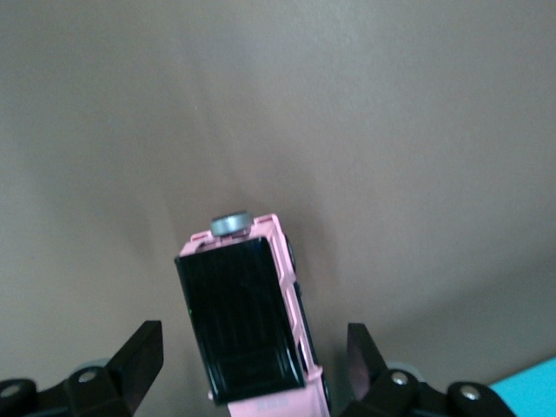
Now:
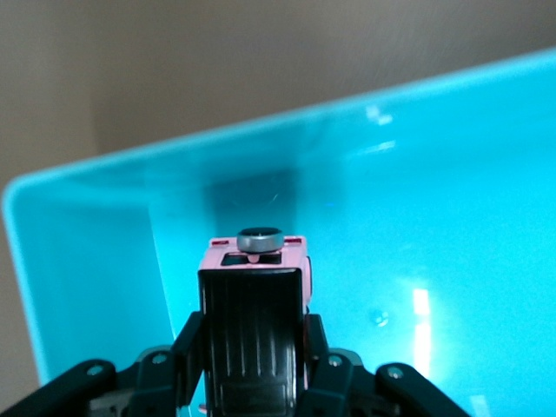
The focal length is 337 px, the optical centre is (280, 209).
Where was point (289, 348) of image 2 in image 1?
moved
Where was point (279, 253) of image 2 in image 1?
moved
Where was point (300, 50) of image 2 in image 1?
[349, 296]
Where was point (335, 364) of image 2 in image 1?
on the gripper
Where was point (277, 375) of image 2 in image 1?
moved
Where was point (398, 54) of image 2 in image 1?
[463, 275]
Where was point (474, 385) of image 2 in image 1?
out of view
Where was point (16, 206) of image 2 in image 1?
out of view
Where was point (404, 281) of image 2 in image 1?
out of view
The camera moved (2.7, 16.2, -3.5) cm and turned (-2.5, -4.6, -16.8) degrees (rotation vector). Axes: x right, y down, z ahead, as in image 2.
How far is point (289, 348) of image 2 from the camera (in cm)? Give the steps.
Same point in image 1: it moved, so can't triangulate
Estimated depth ~ 13.7 cm
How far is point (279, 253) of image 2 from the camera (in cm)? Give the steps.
Same point in image 1: it moved, so can't triangulate
Estimated depth ~ 14.9 cm
